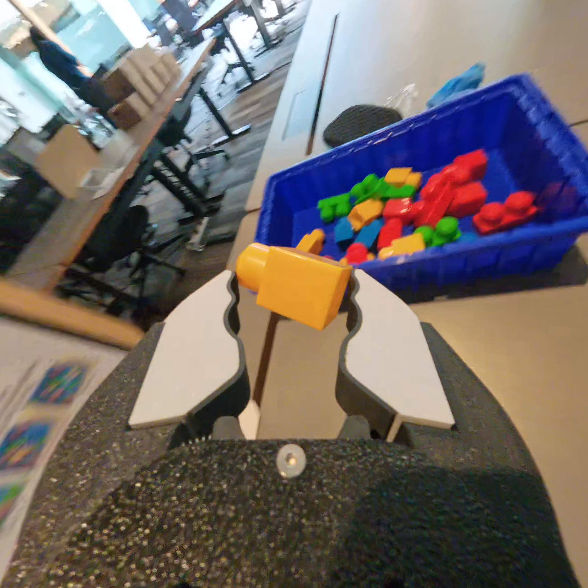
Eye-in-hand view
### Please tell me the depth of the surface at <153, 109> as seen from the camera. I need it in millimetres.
about 1876 millimetres

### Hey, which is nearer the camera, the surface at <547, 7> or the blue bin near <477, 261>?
the blue bin near <477, 261>

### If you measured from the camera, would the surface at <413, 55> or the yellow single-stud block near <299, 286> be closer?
the yellow single-stud block near <299, 286>

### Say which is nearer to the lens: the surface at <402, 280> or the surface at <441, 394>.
the surface at <441, 394>

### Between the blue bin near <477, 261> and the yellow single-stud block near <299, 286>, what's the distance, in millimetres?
about 287 millimetres

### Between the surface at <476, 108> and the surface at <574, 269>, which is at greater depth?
the surface at <476, 108>

